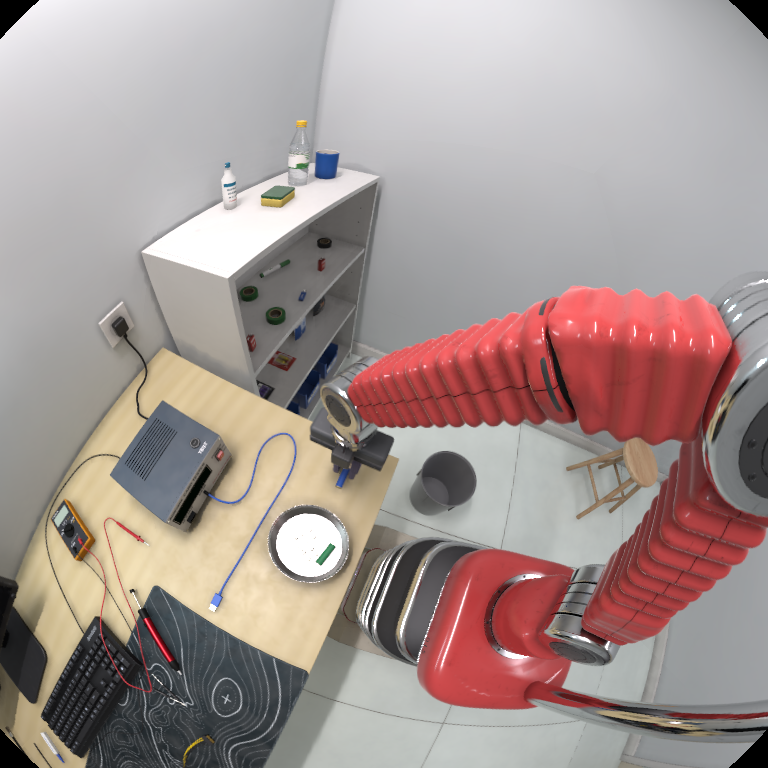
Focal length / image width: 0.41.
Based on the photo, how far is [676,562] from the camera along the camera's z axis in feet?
0.397

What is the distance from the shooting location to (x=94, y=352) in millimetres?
505

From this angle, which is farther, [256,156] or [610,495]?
[610,495]

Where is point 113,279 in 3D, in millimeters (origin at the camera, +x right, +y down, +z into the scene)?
(-616, -238, 490)

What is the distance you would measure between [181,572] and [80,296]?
0.607 m

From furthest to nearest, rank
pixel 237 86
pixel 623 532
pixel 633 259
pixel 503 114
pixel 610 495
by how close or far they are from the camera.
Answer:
pixel 623 532 > pixel 610 495 > pixel 633 259 > pixel 503 114 > pixel 237 86

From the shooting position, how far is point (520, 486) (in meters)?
1.498

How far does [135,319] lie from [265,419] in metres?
0.445

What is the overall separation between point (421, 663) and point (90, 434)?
3.027 ft

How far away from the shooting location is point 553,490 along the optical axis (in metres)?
1.509

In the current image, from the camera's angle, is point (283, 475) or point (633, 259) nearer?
point (283, 475)

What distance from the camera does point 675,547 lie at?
0.119 m

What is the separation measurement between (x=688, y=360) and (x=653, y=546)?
0.146 m

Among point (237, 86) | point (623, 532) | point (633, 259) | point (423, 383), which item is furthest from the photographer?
point (623, 532)

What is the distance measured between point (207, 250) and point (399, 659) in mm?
1022

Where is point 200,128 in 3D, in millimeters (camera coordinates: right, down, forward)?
(-455, -633, 489)

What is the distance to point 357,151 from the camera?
95.6 centimetres

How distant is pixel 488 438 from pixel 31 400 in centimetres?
187.2

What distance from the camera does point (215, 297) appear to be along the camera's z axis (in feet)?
1.811

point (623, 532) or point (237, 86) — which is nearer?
point (237, 86)

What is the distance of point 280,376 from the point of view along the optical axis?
116.0 cm

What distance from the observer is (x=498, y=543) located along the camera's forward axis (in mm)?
1298

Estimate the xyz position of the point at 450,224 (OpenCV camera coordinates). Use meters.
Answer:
(0.257, -0.617, 1.078)
